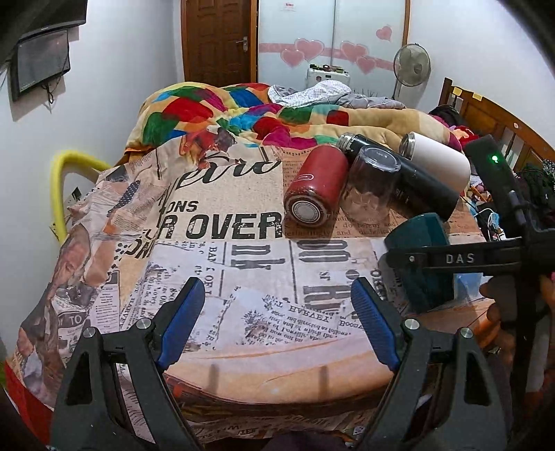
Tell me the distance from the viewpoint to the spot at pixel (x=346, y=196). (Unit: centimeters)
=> Around 26.5 centimeters.
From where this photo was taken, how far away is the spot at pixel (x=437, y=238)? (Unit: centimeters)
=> I'd estimate 16.4 centimeters.
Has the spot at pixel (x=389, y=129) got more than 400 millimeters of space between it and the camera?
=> yes
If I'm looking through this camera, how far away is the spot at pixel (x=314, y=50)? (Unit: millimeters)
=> Estimated at 1500 millimeters.
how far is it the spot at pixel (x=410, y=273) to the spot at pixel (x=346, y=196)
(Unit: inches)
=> Somewhere around 5.1 inches.
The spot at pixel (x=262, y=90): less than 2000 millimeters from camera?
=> yes
